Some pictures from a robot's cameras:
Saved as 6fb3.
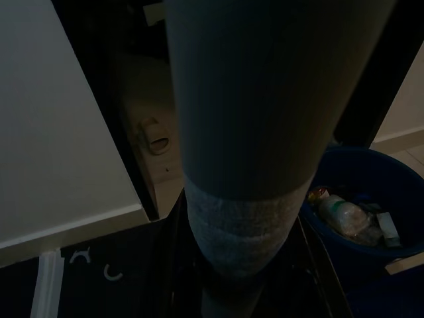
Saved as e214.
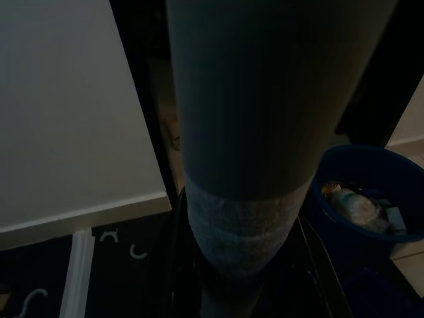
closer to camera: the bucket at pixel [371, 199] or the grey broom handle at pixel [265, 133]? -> grey broom handle
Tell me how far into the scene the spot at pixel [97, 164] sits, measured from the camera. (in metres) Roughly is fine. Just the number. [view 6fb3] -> 0.64
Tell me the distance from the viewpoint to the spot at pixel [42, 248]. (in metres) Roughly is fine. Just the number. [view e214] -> 0.85
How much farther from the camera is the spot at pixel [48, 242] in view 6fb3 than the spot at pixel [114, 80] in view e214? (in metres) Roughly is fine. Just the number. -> 0.19
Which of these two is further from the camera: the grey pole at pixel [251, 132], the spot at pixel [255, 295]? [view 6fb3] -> spot at pixel [255, 295]
